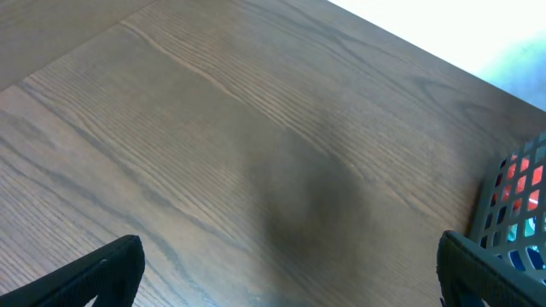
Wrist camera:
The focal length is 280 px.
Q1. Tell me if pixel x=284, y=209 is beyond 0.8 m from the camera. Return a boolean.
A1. False

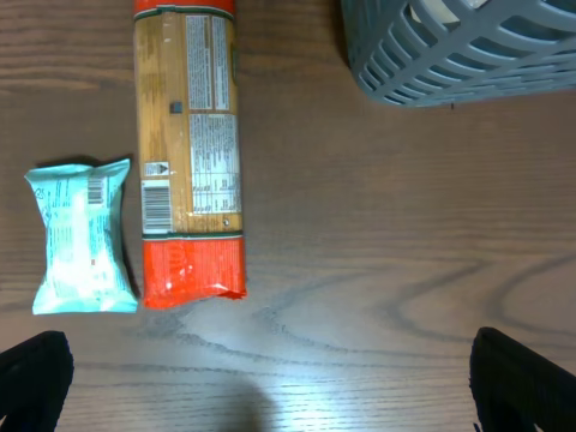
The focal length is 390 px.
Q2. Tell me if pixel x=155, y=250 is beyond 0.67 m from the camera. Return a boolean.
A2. False

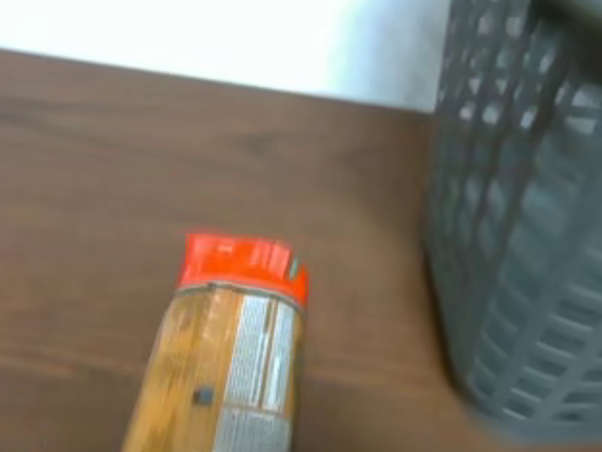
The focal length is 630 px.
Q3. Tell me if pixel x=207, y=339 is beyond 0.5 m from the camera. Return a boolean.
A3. False

